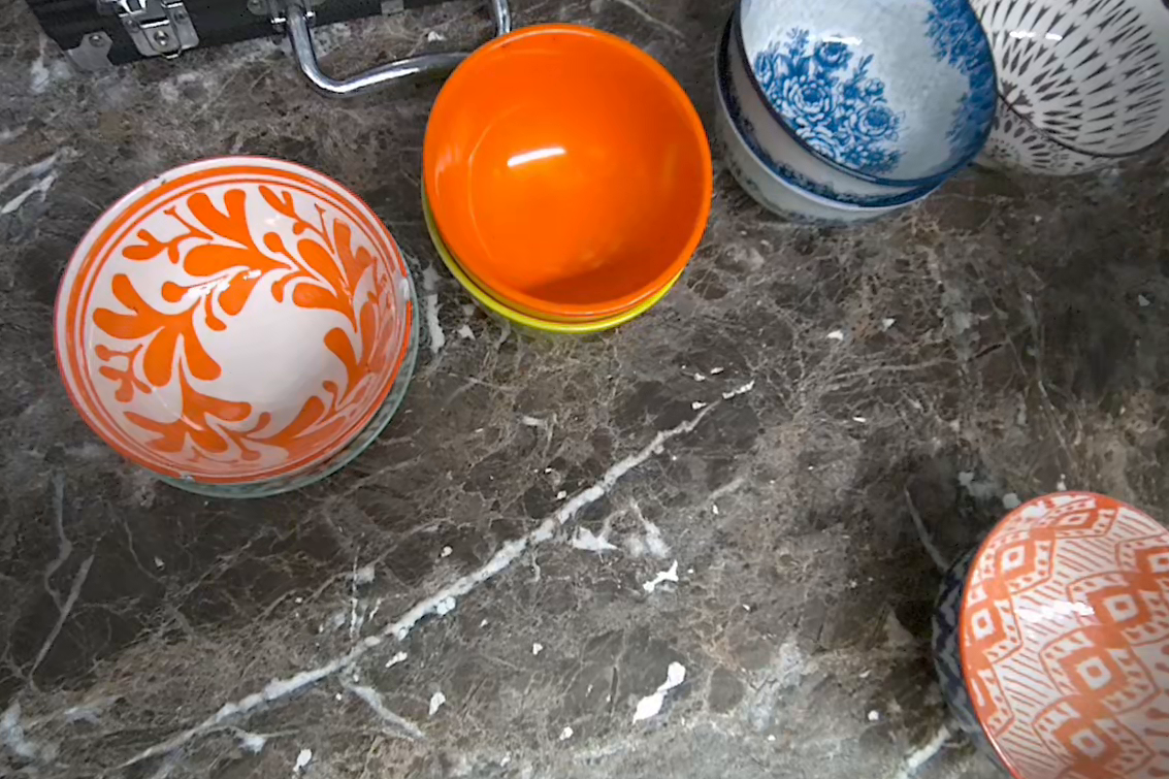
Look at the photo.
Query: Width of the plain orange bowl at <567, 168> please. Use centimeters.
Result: 11.0 cm, roughly.
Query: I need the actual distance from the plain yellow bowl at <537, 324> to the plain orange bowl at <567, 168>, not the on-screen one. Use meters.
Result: About 0.080 m, straight-line.
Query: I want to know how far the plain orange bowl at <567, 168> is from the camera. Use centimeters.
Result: I'd say 30.0 cm.
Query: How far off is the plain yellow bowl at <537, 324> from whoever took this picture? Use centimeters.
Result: Close to 26.3 cm.
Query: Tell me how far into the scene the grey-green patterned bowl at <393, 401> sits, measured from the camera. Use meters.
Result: Maybe 0.241 m.
